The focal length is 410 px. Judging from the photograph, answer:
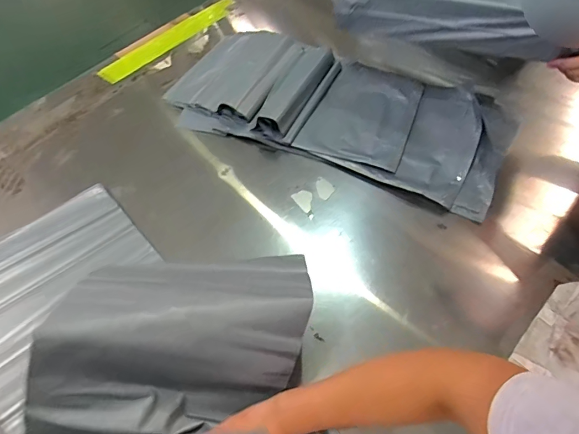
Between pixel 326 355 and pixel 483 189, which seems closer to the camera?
pixel 326 355

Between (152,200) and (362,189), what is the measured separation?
45.9cm

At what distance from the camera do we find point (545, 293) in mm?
814

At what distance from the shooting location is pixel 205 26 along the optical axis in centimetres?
124.0

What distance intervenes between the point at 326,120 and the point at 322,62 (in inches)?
7.41

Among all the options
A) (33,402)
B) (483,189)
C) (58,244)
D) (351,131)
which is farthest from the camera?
(351,131)

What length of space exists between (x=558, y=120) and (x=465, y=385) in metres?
2.090

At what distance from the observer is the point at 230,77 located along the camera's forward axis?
42.28 inches

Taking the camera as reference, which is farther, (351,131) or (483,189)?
(351,131)

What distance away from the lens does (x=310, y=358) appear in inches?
26.90

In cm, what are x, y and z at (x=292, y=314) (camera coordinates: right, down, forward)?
(0.4, 13.7, 57.1)

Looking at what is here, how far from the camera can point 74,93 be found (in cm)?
105.6

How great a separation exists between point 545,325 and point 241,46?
3.250 feet

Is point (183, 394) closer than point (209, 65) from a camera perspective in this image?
Yes

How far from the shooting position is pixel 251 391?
57.6 cm

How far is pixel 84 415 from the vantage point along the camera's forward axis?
51.2 cm

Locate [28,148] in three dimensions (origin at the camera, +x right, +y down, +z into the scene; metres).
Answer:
(-0.611, -0.161, 0.948)

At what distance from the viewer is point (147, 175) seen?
0.909m

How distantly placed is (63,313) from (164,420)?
0.650 ft

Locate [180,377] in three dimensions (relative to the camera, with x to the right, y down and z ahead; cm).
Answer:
(-14.6, 21.6, 54.5)

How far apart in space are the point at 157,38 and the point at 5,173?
1.898 ft

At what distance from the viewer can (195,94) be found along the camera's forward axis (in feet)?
3.414

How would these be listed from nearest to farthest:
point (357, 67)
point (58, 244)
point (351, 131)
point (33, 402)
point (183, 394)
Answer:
point (33, 402) → point (183, 394) → point (58, 244) → point (351, 131) → point (357, 67)
